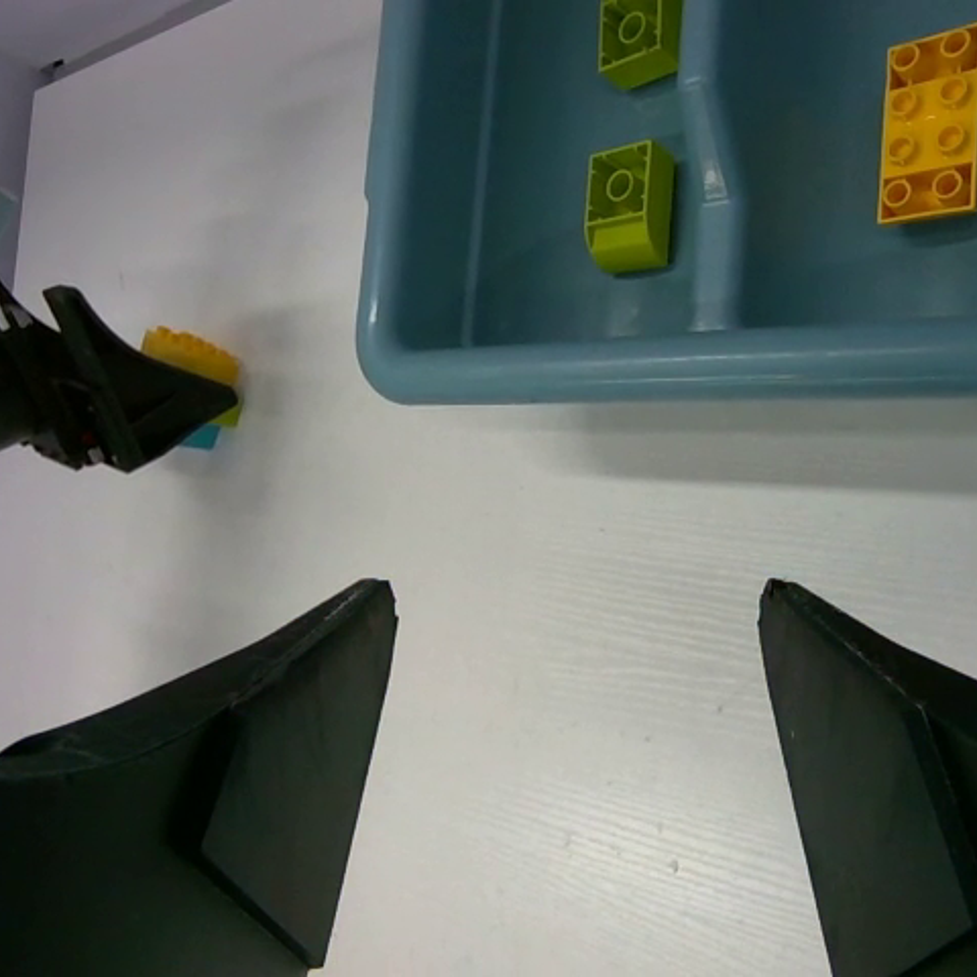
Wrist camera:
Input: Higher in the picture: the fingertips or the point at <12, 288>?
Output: the point at <12, 288>
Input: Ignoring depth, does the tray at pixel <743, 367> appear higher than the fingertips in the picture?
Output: yes
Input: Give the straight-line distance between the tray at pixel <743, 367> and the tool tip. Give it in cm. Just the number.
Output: 10.6
